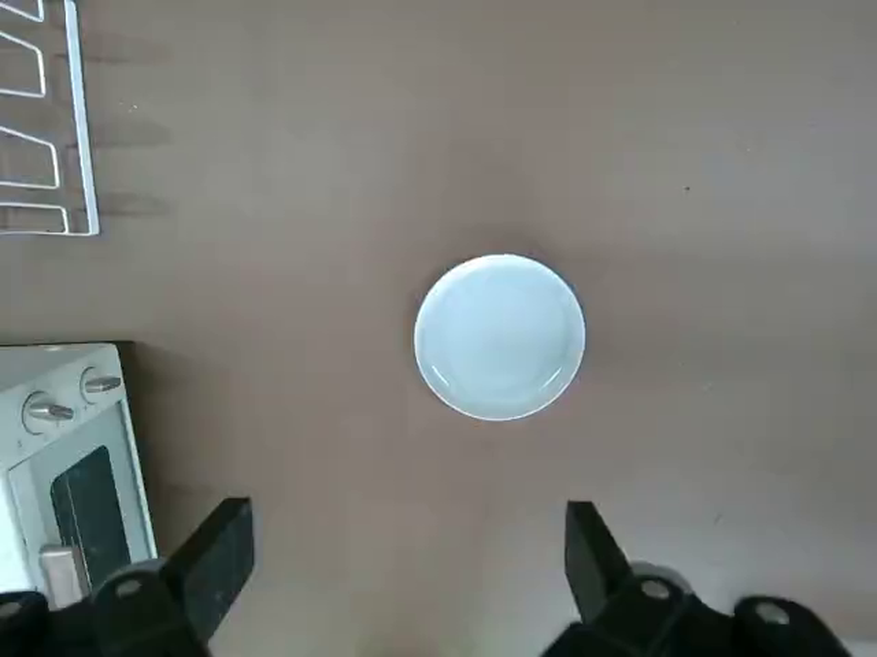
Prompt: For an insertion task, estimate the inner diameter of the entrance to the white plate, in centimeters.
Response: 17.2

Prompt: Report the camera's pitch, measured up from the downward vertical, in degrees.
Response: 13

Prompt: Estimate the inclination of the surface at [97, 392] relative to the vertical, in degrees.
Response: 2

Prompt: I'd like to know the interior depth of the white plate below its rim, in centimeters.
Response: 1.1

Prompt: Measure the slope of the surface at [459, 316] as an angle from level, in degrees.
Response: 5

